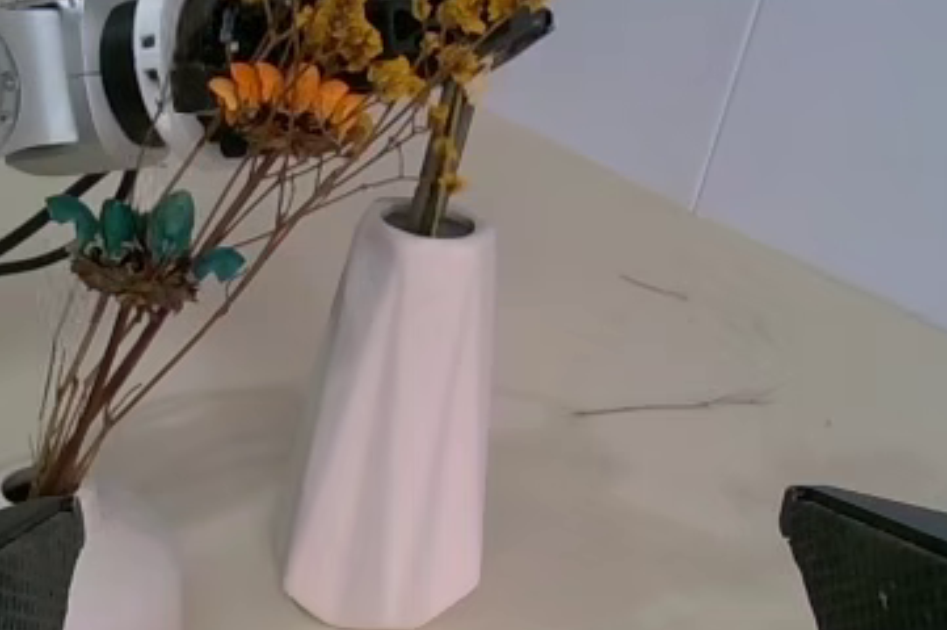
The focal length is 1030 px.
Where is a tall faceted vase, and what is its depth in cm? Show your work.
Pixel: (394, 423)
Opposite edges: (378, 627), (402, 200)
Span in pixels = sqrt((402 - 378)**2 + (627 - 200)**2) = 428 px
Physical span ~ 14.8 cm
Depth = focal length * physical span / span in pixels = 1030 * 14.8 / 428 = 35.6 cm
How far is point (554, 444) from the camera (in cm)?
48.9
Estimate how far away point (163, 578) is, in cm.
27.0
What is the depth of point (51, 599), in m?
0.10
